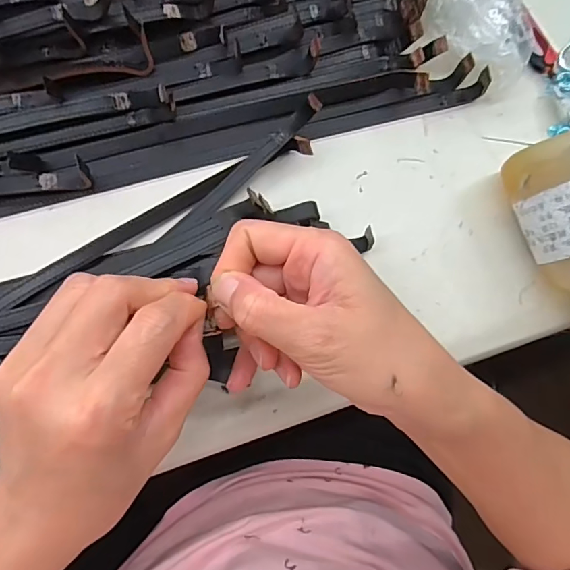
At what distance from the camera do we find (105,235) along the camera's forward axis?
0.308 meters

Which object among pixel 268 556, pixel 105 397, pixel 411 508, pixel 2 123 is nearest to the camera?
pixel 105 397

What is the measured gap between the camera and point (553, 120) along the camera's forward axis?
382mm

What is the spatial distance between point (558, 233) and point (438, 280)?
0.255ft

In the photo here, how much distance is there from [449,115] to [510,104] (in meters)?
0.050

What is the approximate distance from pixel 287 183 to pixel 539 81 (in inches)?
8.56

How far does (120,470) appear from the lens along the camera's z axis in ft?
0.600

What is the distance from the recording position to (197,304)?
21.0 cm

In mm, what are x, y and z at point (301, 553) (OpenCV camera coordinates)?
(12, 197, 340)

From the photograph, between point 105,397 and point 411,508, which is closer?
point 105,397

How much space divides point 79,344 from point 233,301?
6.6 centimetres

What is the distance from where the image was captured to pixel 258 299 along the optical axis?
0.197 metres

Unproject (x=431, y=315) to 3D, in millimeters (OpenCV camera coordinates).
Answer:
(102, 22, 339)

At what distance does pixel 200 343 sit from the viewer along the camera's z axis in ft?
0.712

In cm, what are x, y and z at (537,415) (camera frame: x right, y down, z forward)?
(49.8, 26.1, 96.5)

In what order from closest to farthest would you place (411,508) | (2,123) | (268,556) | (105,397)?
(105,397), (2,123), (268,556), (411,508)

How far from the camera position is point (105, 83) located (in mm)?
323

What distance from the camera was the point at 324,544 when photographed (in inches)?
13.56

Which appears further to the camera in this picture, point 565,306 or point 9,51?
point 565,306

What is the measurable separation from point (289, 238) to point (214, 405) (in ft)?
0.473

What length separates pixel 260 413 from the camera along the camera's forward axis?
311 millimetres

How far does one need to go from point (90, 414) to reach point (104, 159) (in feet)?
0.724

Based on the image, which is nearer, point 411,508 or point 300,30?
point 300,30
